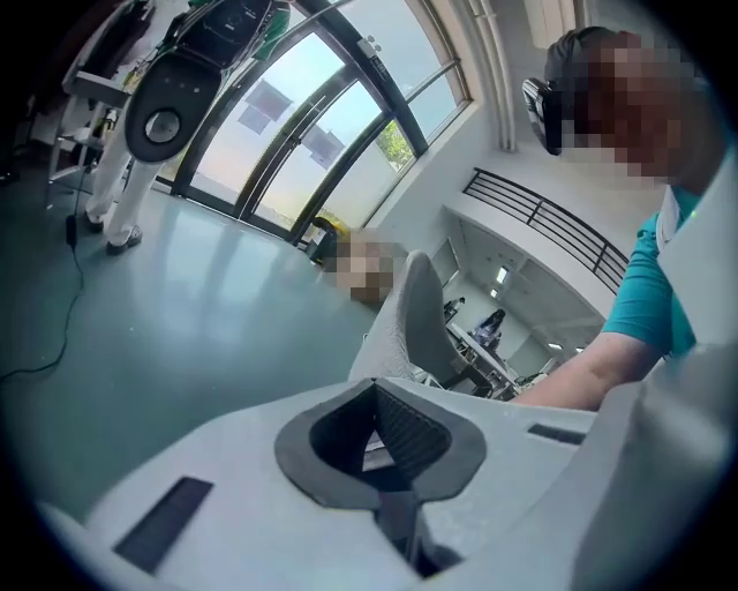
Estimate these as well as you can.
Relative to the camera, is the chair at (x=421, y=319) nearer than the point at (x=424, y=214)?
Yes
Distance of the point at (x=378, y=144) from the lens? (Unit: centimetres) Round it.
211 centimetres
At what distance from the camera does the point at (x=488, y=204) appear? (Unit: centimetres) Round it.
280 centimetres
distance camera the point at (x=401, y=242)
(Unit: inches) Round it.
135 inches
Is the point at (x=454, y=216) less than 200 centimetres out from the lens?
No
